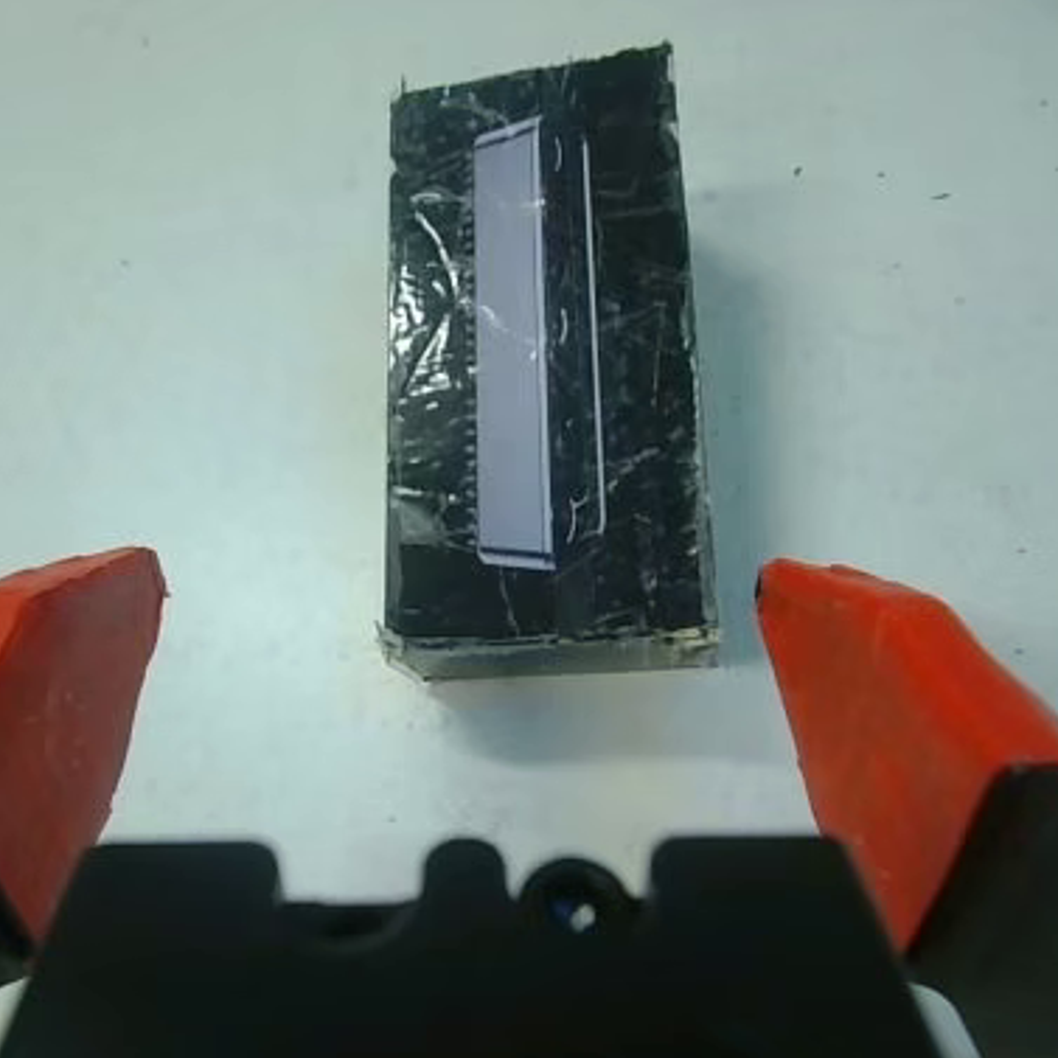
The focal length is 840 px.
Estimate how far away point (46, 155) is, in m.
0.263
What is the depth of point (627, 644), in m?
0.137
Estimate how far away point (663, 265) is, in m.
0.145
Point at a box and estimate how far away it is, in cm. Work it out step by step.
Pixel: (545, 430)
Edge pixels: (390, 379), (695, 355)
Apparent span = sqrt((695 - 390)^2 + (379 - 355)^2) = 306 px
True span ≈ 5.3 cm
Distance from the camera = focal length * true span / apparent span = 840 * 5.3 / 306 = 14.5 cm
